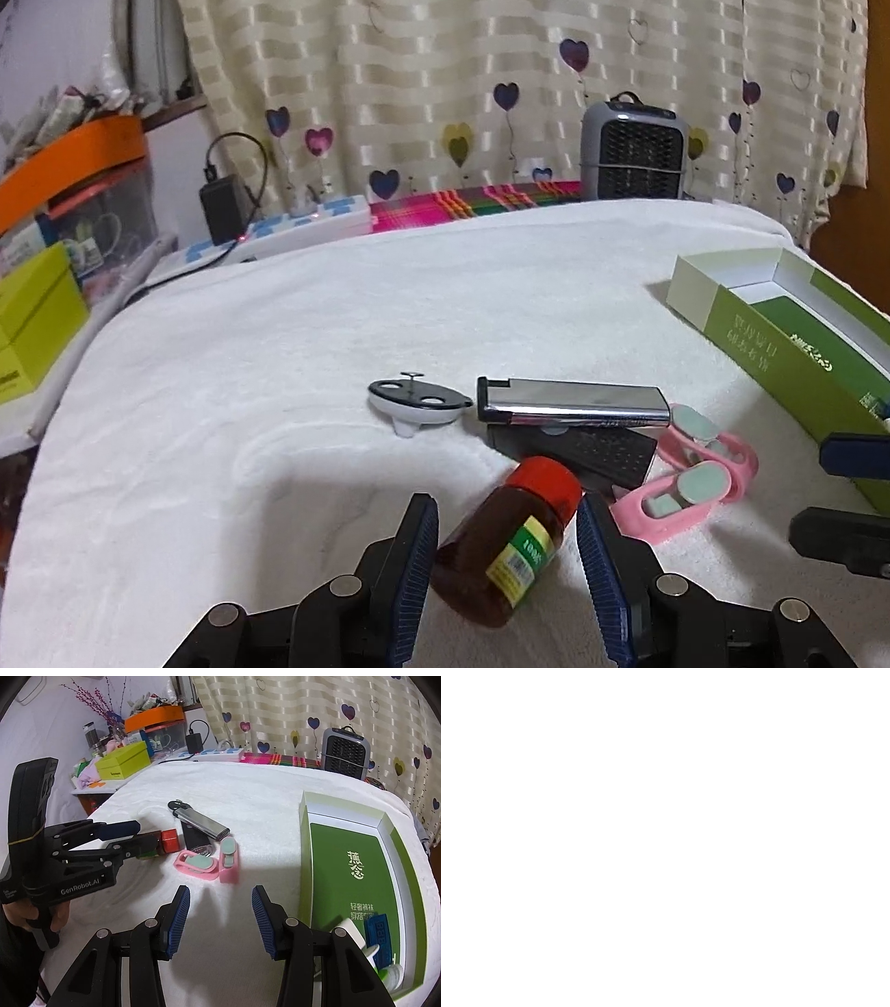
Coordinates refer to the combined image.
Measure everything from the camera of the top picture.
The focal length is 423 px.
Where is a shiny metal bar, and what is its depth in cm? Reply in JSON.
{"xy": [570, 402], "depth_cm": 15.9}
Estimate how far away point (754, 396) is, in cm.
20.5
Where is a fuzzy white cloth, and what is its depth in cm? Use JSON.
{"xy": [232, 451], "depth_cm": 17.0}
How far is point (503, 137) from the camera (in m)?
0.562
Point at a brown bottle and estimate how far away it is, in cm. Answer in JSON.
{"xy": [505, 550], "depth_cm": 11.4}
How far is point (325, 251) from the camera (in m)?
0.316
